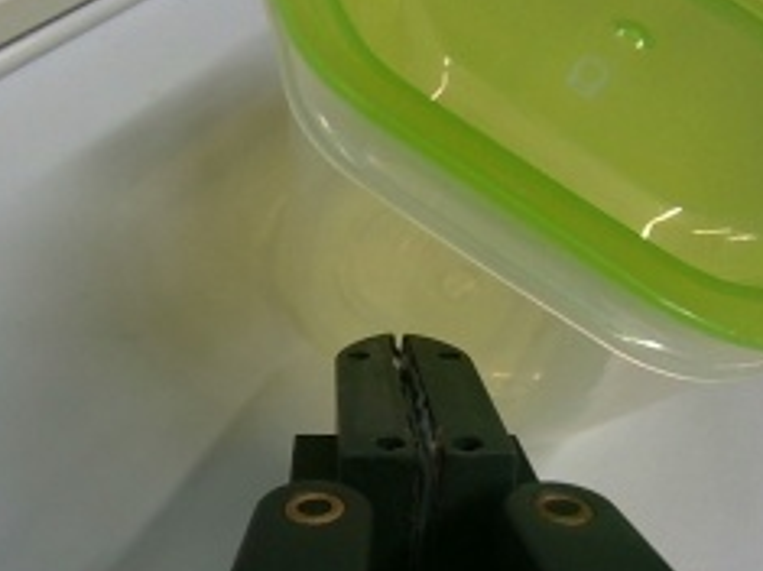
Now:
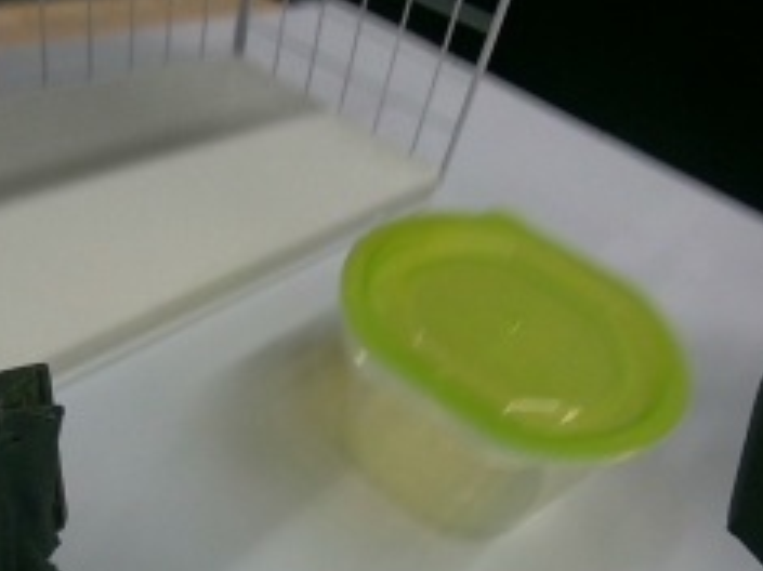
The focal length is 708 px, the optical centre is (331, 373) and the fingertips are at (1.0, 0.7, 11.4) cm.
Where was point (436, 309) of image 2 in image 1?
[472, 16]
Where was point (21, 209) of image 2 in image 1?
out of view
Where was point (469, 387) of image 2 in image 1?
[560, 179]
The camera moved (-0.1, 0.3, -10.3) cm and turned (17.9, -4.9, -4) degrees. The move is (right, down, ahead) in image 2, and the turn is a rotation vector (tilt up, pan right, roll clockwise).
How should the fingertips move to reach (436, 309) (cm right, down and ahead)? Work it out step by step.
Same point in image 1: (472, 16)
Lens distortion: small
With the camera's turn undone = (472, 16) rotated by (-17.9, 4.9, 4) degrees = (535, 270)
Parallax in x = 535 − 436 = 99 px
Pixels from centre = 535 − 331 = 204 px
Depth = (focal length × move right − pixels from centre × move ahead) / parallax = (708 × (-0.1) − 204 × (-10.3)) / 99 = (-70.8 − (-2101.2)) / 99 = 2030.4 / 99 = 20.5 cm
Right of the camera = (x − centre x) × depth / focal length = (436 − 331) × 20.5 / 708 = 3.0 cm
Down from the camera = (y − centre y) × depth / focal length = (309 − 373) × 20.5 / 708 = -1.9 cm
Offset = (right, down, depth) − fingertips = (3.0, -1.9, 20.5) − (1.0, 0.7, 11.4) = (2.0, -2.6, 9.1) cm
Is that point where the fingertips would close? no
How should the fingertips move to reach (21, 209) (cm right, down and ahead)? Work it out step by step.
Same point in image 1: out of view, so can't triangulate
Depth by eye ≈ 26.6 cm
Right of the camera ≈ -11.8 cm
Down from the camera ≈ -6.2 cm
Offset = (right, down, depth) − fingertips = (-11.8, -6.2, 26.6) − (1.0, 0.7, 11.4) = (-12.8, -6.9, 15.2) cm
Is that point where the fingertips would close? no
